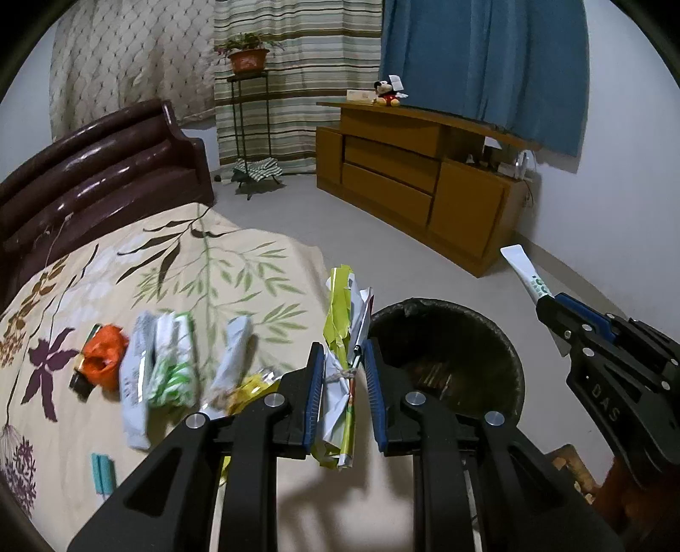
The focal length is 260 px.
Operator: Do you see a bed anywhere? True or false?
Robot: True
